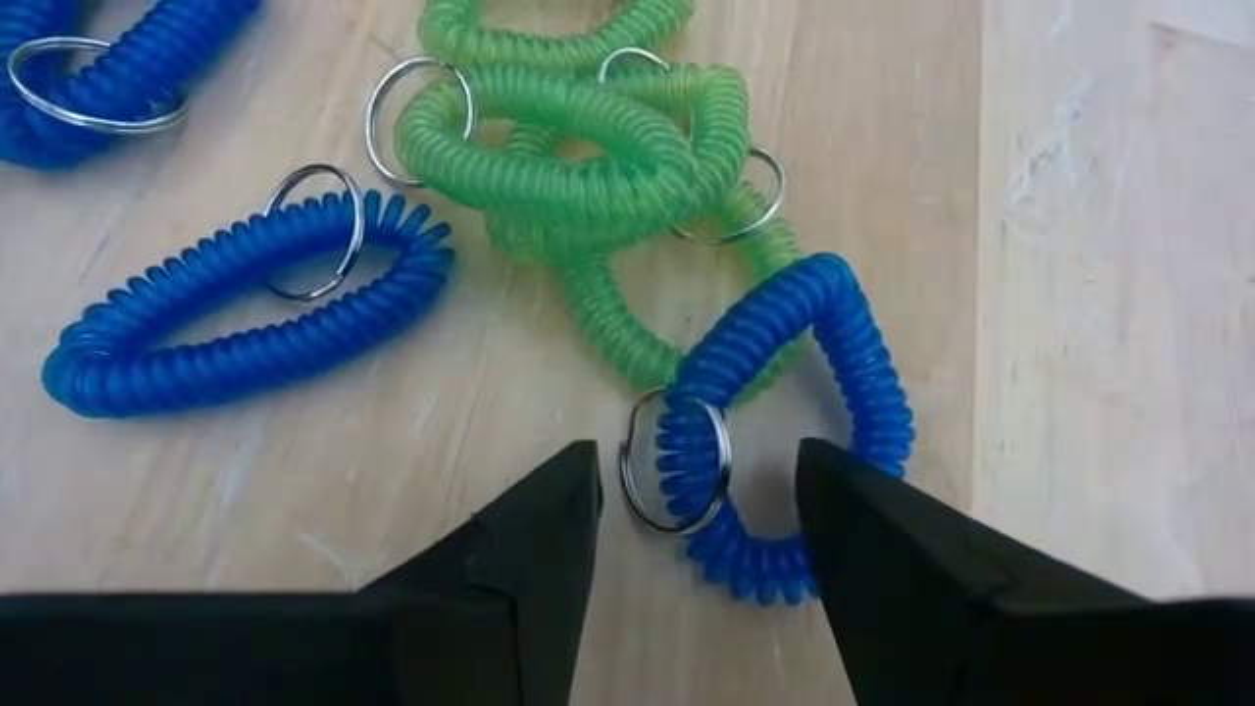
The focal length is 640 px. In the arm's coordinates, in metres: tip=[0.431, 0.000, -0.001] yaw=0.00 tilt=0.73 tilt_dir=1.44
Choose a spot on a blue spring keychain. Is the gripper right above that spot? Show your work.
Blue spring keychain: pixel (67, 114)
Where the gripper would land: (691, 464)
Error right in the picture ≈ -0.110 m
Error up in the picture ≈ 0.056 m
Picture right, in the arm's axes = (cos(yaw), sin(yaw)) = (cos(0.00), sin(0.00)) = (1.000, 0.000)
Picture up, in the arm's axes = (-sin(yaw), cos(yaw)) = (0.000, 1.000)
Move = error right × picture right + error up × picture up = -0.110 × (1.000, 0.000) + 0.056 × (0.000, 1.000) = (-0.110, 0.056) m
Goal = tip + move = (0.431, 0.000) + (-0.110, 0.056) = (0.321, 0.056) m
Length of the move = √((-0.110)² + 0.056²) = 0.123 m
Lined up (within 0.02 m)? 0.123 ≥ 0.02, so no
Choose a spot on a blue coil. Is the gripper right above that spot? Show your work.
Blue coil: pixel (812, 295)
Where the gripper would land: (691, 464)
Error right in the picture ≈ 0.019 m
Error up in the picture ≈ 0.027 m
Picture right, in the arm's axes = (cos(yaw), sin(yaw)) = (cos(0.00), sin(0.00)) = (1.000, 0.000)
Picture up, in the arm's axes = (-sin(yaw), cos(yaw)) = (0.000, 1.000)
Move = error right × picture right + error up × picture up = 0.019 × (1.000, 0.000) + 0.027 × (0.000, 1.000) = (0.019, 0.027) m
Goal = tip + move = (0.431, 0.000) + (0.019, 0.027) = (0.450, 0.027) m
Length of the move = √(0.019² + 0.027²) = 0.033 m
Lined up (within 0.02 m)? 0.033 ≥ 0.02, so no
